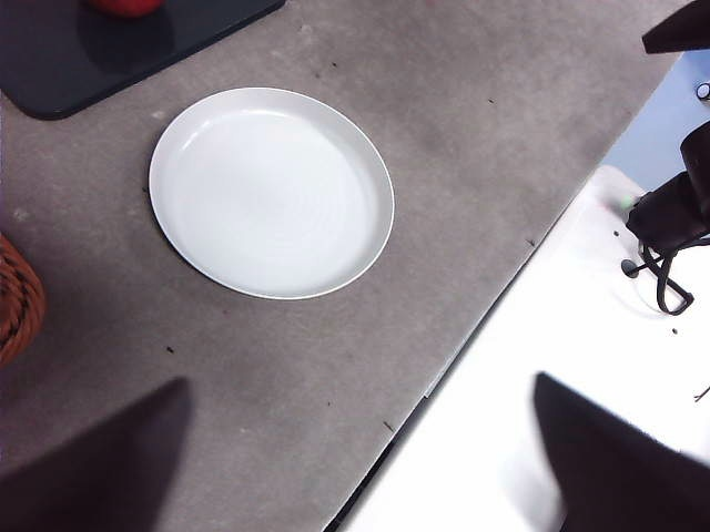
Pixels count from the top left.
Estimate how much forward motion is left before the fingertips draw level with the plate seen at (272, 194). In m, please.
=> 0.292 metres.
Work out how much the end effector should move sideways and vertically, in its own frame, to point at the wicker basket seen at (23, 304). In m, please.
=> Left 0.178 metres and down 0.040 metres.
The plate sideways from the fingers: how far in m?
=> Left 0.074 metres.
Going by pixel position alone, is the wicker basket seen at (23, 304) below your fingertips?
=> No.
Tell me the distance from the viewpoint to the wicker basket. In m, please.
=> 0.264 metres.
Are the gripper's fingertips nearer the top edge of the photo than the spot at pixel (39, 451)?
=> Yes.
